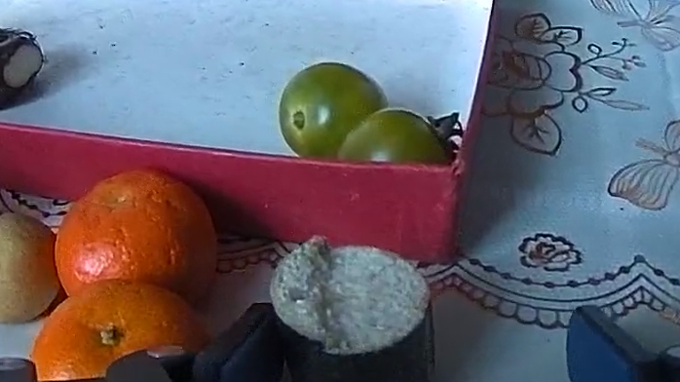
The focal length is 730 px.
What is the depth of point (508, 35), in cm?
32.2
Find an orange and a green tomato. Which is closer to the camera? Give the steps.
Orange: at (141, 224), depth ≈ 16.7 cm
Green tomato: at (325, 101), depth ≈ 21.8 cm
Compare the depths: 16.7 < 21.8
Closer: orange
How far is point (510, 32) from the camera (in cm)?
32.5
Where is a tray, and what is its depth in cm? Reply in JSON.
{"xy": [173, 26], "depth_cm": 31.8}
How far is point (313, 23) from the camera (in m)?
0.32
